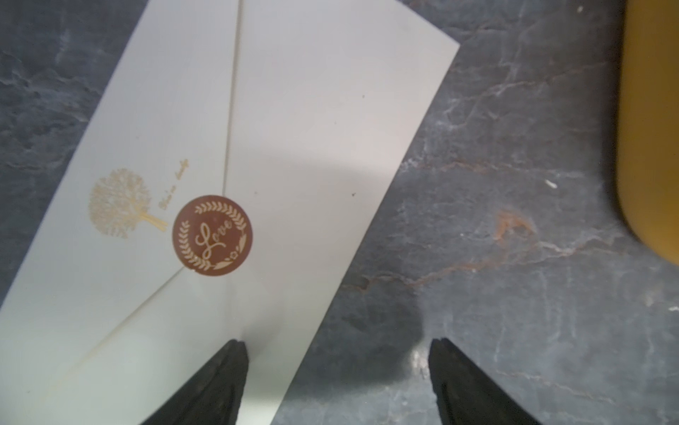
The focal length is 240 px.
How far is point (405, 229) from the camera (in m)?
0.100
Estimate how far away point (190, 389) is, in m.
0.067
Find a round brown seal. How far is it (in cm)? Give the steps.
Pixel: (213, 236)
Edges: (175, 219), (249, 251)
Size in the image = sqrt((249 - 175)**2 + (251 - 219)**2) = 81 px
True size ~ 3.0 cm
Distance = focal length * true size / size in the image = 240 * 3.0 / 81 = 8.9 cm
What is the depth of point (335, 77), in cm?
9.4
